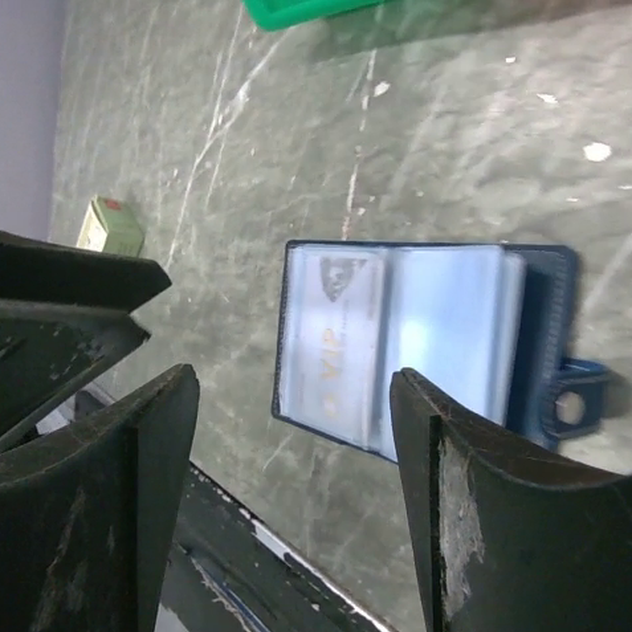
How far should the hand move laterally to line up with the card holder at (x=558, y=391)? -> Right by 3 inches
Distance of the card holder at (x=558, y=391) from the lens? -> 6 inches
